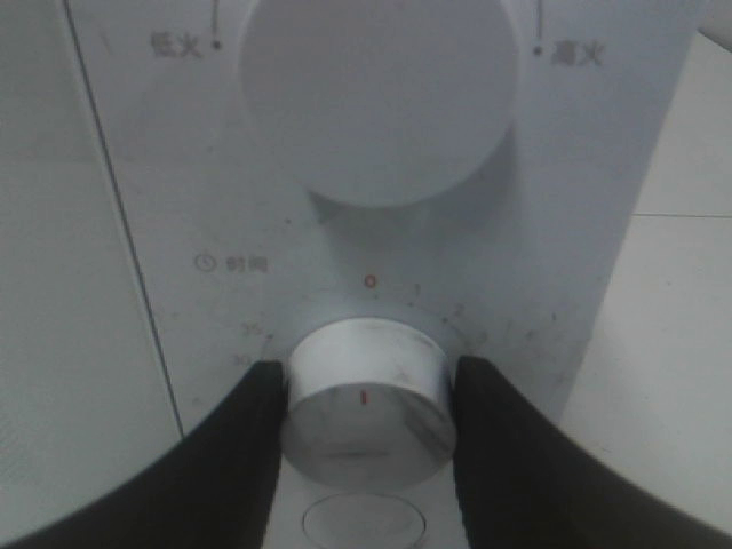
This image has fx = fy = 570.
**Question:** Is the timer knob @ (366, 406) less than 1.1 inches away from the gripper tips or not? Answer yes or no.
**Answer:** yes

